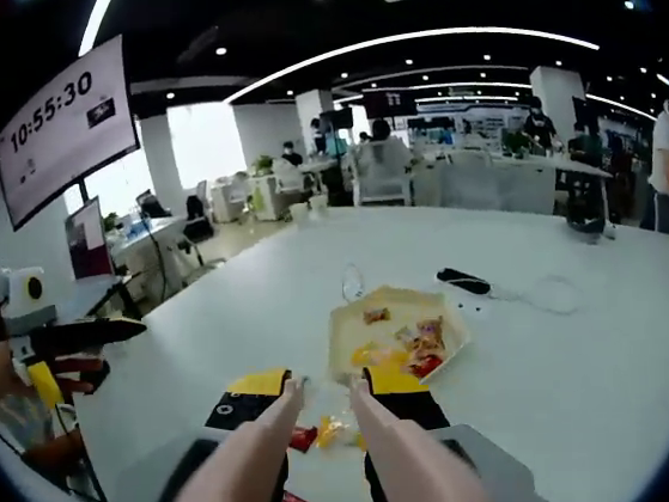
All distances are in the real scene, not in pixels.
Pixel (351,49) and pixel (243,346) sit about 165.1 inches from each other.
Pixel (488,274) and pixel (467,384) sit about 11.3 inches from each other.
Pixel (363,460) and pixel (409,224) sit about 28.2 inches from each other.
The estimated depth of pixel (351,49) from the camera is 117.7 inches.
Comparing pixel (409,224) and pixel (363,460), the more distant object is pixel (409,224).
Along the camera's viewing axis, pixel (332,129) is 143.6 inches out.
